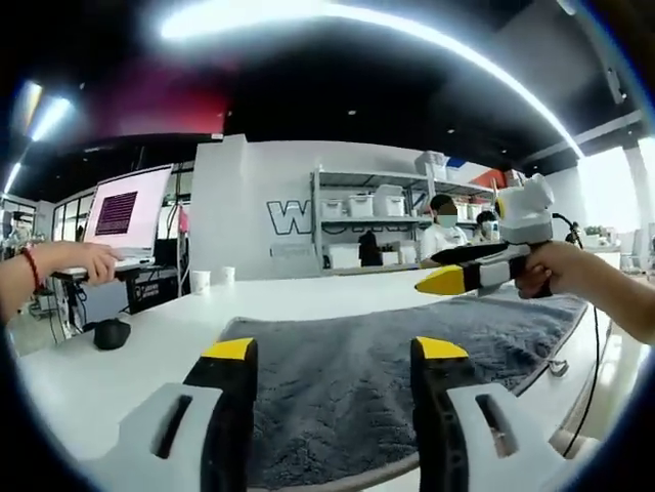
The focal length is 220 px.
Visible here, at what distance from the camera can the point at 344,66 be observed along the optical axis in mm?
1726

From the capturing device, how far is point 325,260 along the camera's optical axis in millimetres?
2632

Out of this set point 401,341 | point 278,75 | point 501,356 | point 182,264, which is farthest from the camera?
point 182,264

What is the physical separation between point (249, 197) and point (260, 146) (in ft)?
2.681

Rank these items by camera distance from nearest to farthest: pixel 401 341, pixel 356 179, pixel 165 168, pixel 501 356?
1. pixel 501 356
2. pixel 401 341
3. pixel 165 168
4. pixel 356 179

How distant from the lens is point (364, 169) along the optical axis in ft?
10.102

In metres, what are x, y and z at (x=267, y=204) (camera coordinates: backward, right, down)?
(-2.776, -0.857, -0.550)

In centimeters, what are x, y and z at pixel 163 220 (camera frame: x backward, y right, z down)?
(-279.6, -279.2, -41.5)

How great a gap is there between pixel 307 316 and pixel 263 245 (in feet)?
7.931

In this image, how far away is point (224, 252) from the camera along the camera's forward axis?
2.427m

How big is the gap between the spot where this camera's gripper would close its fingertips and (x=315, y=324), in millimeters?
270

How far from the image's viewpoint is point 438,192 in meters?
3.092

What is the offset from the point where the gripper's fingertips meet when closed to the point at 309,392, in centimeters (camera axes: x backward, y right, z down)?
(-3.9, -1.8, 8.0)

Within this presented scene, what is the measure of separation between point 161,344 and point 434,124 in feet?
11.669

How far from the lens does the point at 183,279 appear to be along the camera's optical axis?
2.137m

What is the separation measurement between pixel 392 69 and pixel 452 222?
5.830 feet

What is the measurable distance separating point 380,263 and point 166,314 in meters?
2.514

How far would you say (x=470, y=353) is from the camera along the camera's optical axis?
19.6 cm

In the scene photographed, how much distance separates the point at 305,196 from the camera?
2.896m

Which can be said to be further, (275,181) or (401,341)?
(275,181)

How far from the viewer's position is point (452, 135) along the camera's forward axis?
2821 millimetres

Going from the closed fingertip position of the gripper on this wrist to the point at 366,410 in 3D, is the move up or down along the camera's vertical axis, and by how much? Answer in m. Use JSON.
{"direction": "down", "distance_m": 0.077}

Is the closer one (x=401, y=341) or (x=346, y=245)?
(x=401, y=341)

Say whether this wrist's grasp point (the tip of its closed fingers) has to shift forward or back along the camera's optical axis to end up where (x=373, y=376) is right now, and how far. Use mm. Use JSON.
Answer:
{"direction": "forward", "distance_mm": 61}

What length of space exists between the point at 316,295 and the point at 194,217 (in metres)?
2.420

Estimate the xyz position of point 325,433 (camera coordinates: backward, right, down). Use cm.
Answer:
(-10.9, -0.4, 12.8)
